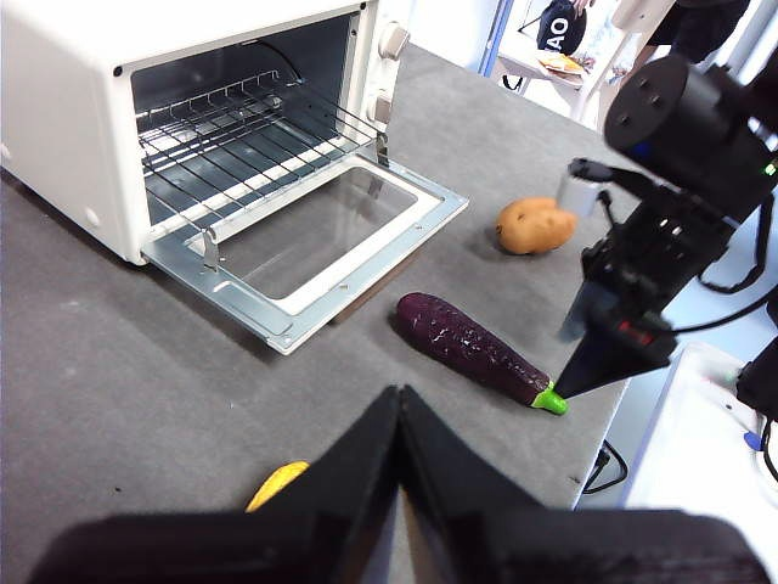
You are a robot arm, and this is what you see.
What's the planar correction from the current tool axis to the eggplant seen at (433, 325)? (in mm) 30 millimetres right, 125 millimetres down
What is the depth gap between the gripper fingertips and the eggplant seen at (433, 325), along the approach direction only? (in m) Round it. roughly 0.34 metres
